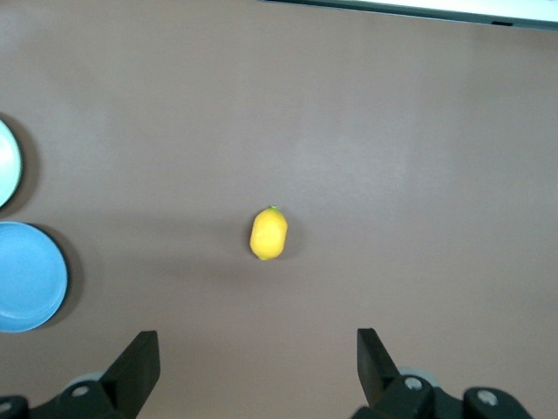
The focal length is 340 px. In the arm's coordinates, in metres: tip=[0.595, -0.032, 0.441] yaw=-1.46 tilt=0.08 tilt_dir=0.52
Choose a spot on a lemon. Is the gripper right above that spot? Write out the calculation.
Lemon: pixel (268, 237)
Spot straight below the gripper: (279, 236)
Gap right in the image ≈ -0.019 m
Gap up in the image ≈ -0.002 m
Image right, in the arm's axes = (cos(yaw), sin(yaw)) = (cos(-1.46), sin(-1.46)) = (0.111, -0.994)
Image up, in the arm's axes = (-sin(yaw), cos(yaw)) = (0.994, 0.111)
Move = gap right × image right + gap up × image up = -0.019 × (0.111, -0.994) + (-0.002) × (0.994, 0.111) = (-0.004, 0.019) m
Target = tip + move = (0.595, -0.032) + (-0.004, 0.019) = (0.591, -0.013) m
Distance to move = √((-0.004)² + 0.019²) = 0.019 m
Lined up (within 0.02 m)? 0.019 < 0.02, so yes
